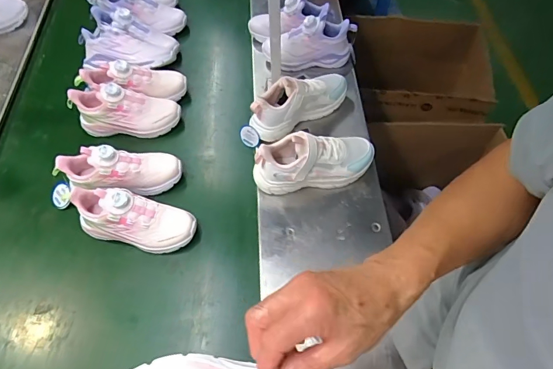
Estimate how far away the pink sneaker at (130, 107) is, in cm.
82.8
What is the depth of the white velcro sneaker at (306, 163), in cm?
72.5
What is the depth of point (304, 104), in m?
0.762
